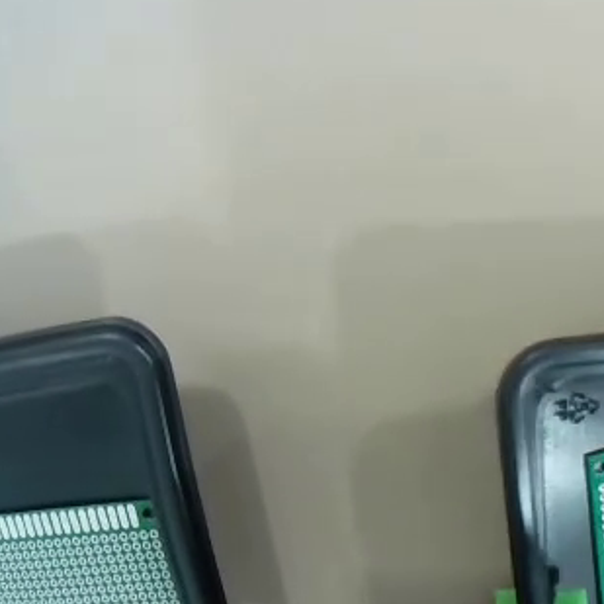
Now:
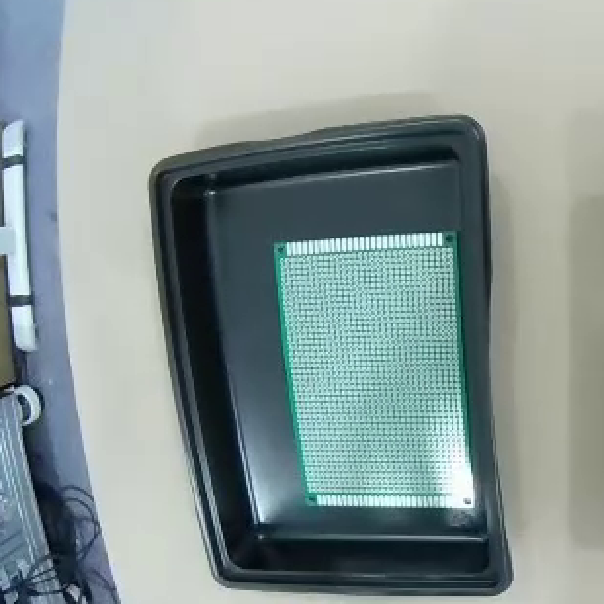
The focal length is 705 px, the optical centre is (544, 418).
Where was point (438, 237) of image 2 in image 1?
[130, 513]
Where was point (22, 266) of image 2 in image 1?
out of view
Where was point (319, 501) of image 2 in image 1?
out of view
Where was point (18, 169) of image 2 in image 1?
out of view
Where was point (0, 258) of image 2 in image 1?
out of view
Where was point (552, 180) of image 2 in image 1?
[321, 391]
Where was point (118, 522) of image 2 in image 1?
out of view
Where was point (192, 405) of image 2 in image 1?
out of view
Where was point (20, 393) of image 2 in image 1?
out of view
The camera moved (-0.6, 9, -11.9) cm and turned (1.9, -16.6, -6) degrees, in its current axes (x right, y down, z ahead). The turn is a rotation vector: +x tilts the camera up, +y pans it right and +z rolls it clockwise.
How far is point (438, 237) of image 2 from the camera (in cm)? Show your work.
Same point in image 1: (130, 513)
Lens distortion: too large to triangulate
Depth ≈ 27.4 cm
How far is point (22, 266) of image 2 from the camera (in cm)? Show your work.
Same point in image 1: out of view, so can't triangulate
Depth ≈ 115.8 cm
